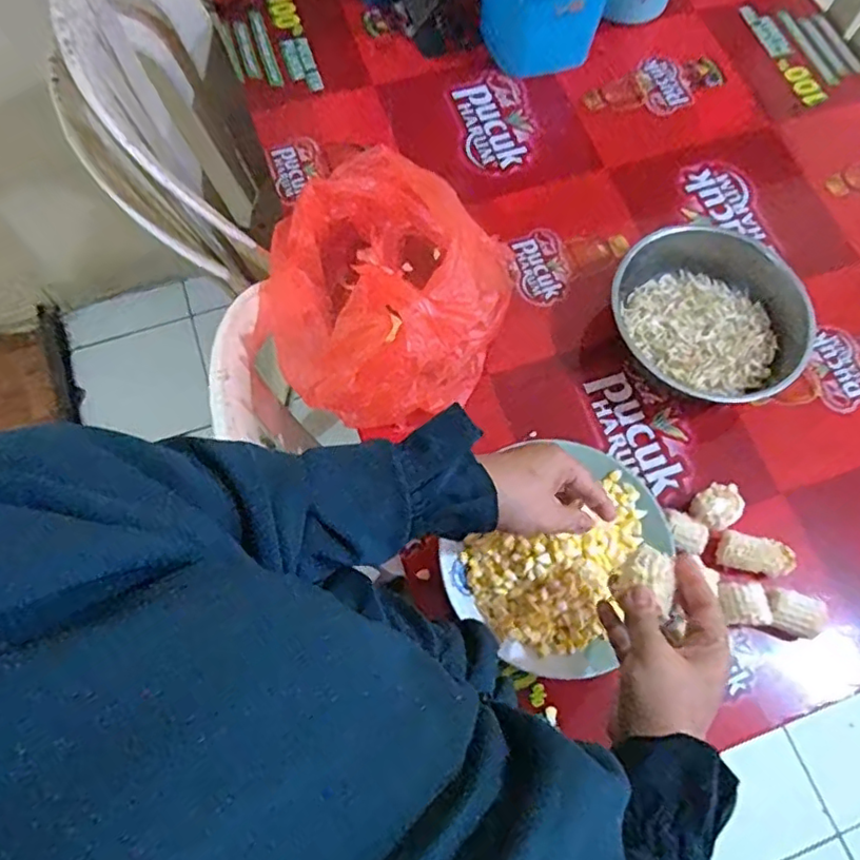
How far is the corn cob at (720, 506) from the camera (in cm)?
59.6
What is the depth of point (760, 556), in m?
0.573
